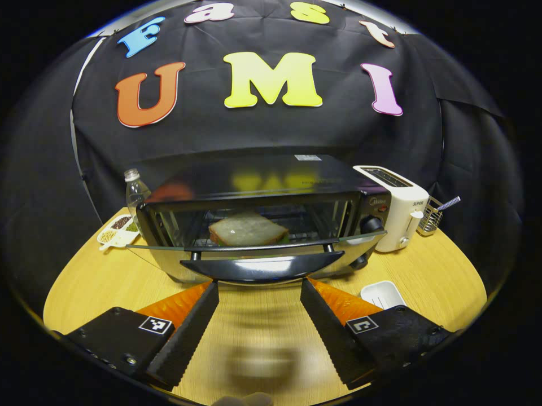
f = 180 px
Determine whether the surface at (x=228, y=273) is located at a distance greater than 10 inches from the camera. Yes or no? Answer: No
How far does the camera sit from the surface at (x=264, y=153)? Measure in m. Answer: 0.614
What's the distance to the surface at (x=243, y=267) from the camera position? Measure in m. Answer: 0.129
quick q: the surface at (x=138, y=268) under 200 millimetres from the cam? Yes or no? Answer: No
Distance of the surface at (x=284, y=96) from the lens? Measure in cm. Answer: 53.2
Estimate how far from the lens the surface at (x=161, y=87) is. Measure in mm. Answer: 437
